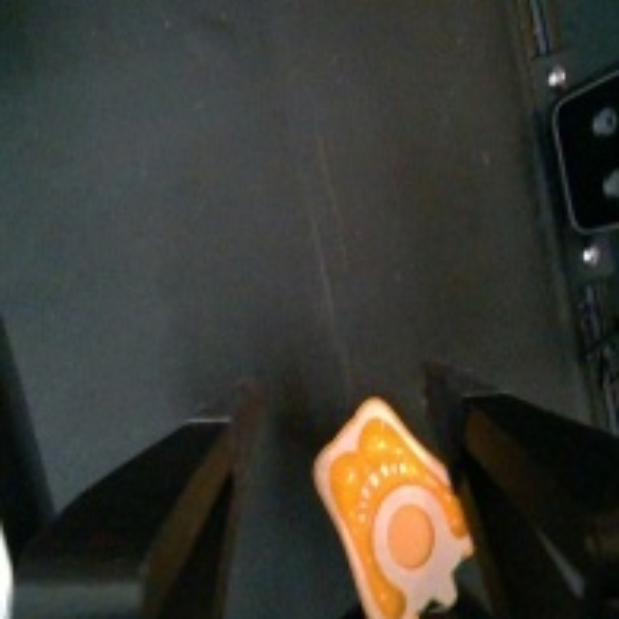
The range from the camera to the black table near [207, 192] is 0.187 metres.
The range from the camera to the spot at [36, 299] is 0.176 metres.
Along the camera's viewing axis, the spot at [68, 265] is 0.178 metres out.
The estimated depth of the spot at [284, 388] from the camera is 0.194 metres.
Along the camera's viewing axis, the spot at [287, 217] is 0.193 metres out.
In the real scene, the black table near [207, 192] and the spot at [280, 579] are separated by 0.117 metres, point to point.
From the viewpoint of this photo, the spot at [26, 217] is 0.175 metres away.
